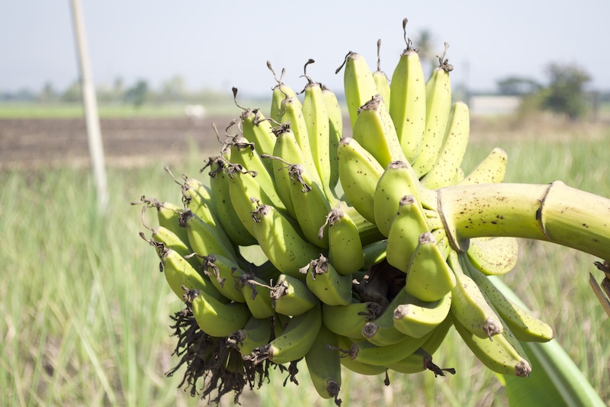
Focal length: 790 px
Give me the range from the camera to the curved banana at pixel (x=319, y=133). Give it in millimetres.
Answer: About 748 millimeters
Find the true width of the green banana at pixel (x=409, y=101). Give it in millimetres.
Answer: About 30 millimeters
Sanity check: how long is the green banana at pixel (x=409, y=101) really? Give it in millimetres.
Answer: About 134 millimeters
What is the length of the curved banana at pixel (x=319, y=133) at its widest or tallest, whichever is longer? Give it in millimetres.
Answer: About 137 millimeters
